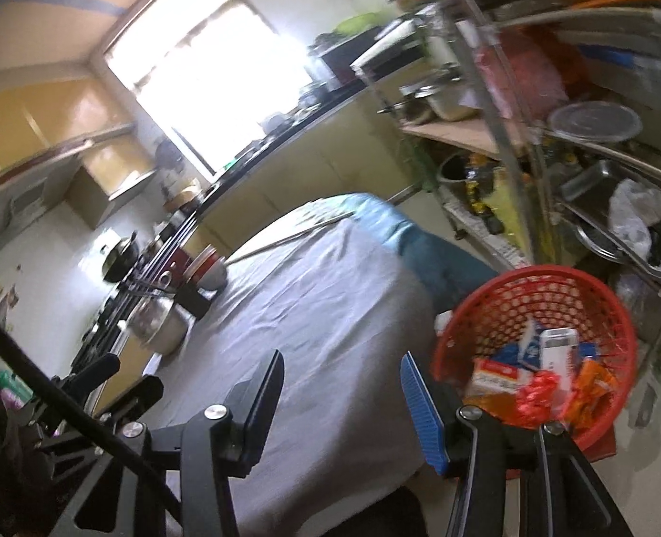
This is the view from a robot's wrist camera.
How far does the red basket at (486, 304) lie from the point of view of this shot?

roughly 0.34 metres

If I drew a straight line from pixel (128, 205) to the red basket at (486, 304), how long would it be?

roughly 2.46 metres

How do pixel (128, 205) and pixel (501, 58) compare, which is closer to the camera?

pixel (501, 58)

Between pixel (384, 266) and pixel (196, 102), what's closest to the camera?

pixel (384, 266)

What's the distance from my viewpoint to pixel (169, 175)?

roughly 2.07 metres

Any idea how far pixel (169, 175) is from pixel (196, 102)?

roughly 0.63 metres

